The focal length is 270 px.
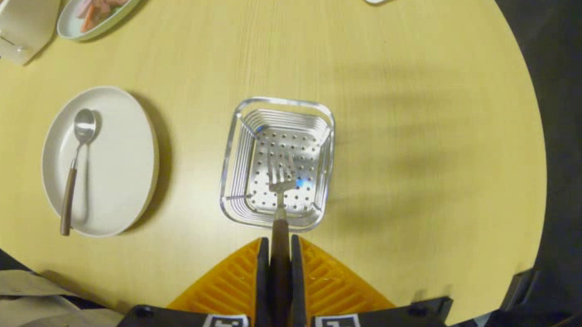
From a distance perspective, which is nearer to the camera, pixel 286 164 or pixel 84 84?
pixel 286 164

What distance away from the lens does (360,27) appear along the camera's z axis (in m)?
0.31

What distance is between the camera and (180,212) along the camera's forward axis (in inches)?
12.11

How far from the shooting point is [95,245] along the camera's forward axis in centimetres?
30.3

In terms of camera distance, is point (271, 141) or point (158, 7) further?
point (158, 7)

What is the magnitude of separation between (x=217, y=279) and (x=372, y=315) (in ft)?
0.21

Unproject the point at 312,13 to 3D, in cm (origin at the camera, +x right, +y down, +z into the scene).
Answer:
(3.1, -23.5, 31.9)

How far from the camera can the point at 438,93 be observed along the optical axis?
30.4cm

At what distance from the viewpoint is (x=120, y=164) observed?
0.995 feet

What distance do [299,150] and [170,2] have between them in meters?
0.35

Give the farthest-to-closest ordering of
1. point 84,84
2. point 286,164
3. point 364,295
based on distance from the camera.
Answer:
point 84,84
point 286,164
point 364,295

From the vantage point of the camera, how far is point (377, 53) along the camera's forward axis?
31.1 centimetres

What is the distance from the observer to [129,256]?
303 millimetres

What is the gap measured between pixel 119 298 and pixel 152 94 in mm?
349

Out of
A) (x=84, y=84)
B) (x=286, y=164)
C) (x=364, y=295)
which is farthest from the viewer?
(x=84, y=84)

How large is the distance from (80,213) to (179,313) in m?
0.34

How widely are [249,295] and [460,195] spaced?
1.011 feet

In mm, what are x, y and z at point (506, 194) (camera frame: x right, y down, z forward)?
(302, 58, 292)

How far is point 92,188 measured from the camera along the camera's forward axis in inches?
11.88

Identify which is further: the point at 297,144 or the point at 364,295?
the point at 297,144

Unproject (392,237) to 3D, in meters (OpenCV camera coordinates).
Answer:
(0.119, 0.101, 0.294)

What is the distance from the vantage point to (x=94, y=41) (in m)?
0.34

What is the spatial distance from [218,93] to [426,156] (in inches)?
10.65
